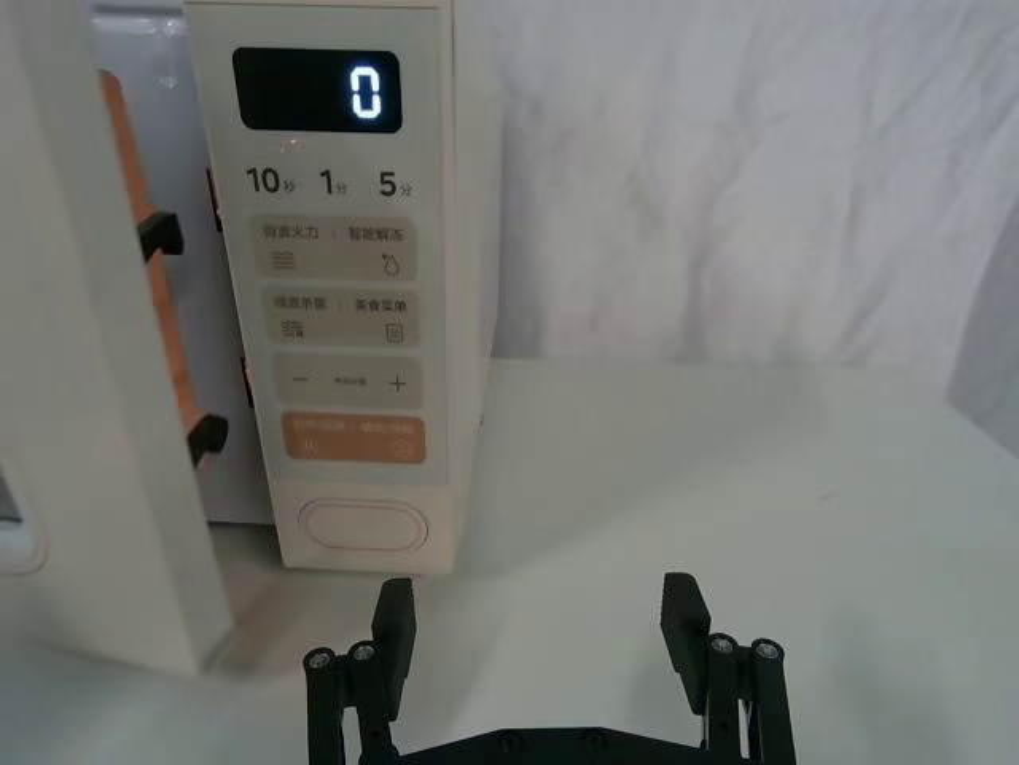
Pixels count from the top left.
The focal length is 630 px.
Sanity check: how long is the orange key seen at column 354, row 439 really?
A: 0.166 m
B: 0.099 m
C: 0.279 m
D: 0.059 m
D
which is deeper the button seen at column 362, row 523 or the control panel seen at column 343, row 271
A: the button
B: the control panel
A
How long would the button seen at column 362, row 523 be if I held it up to a ruler?
A: 0.058 m
B: 0.127 m
A
